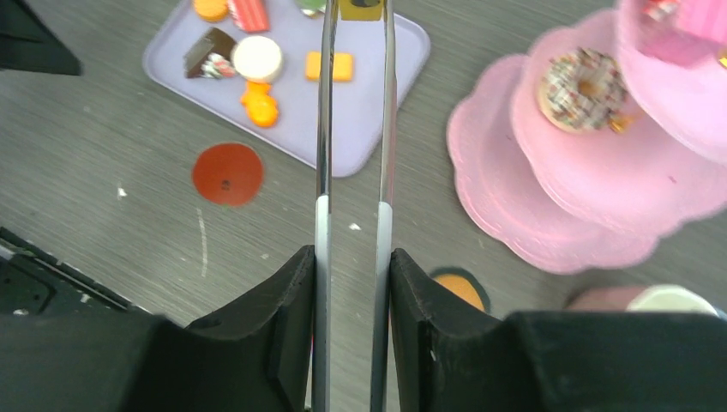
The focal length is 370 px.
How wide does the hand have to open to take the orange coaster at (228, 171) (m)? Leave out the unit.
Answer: 0.09
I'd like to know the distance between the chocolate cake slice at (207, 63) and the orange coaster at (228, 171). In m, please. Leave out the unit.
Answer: 0.13
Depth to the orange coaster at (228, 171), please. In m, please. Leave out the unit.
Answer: 0.44
